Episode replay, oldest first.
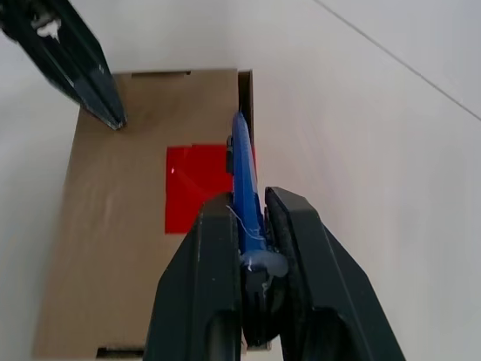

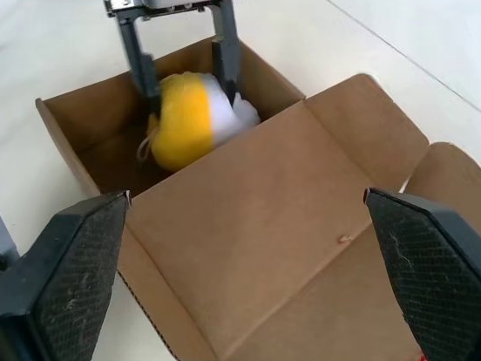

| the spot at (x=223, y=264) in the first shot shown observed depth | 6.3 centimetres |
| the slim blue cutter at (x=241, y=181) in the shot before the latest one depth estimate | 9.2 centimetres |
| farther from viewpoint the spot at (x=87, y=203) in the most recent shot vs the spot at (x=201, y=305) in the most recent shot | the spot at (x=201, y=305) in the most recent shot |
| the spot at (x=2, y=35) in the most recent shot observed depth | 31.5 centimetres |
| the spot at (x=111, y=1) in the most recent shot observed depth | 18.4 centimetres |
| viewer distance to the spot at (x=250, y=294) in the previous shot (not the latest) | 6.5 centimetres |
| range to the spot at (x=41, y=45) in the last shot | 31.3 centimetres |
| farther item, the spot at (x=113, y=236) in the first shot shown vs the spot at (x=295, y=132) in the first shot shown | the spot at (x=295, y=132) in the first shot shown |
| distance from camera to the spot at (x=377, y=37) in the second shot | 37.4 centimetres |
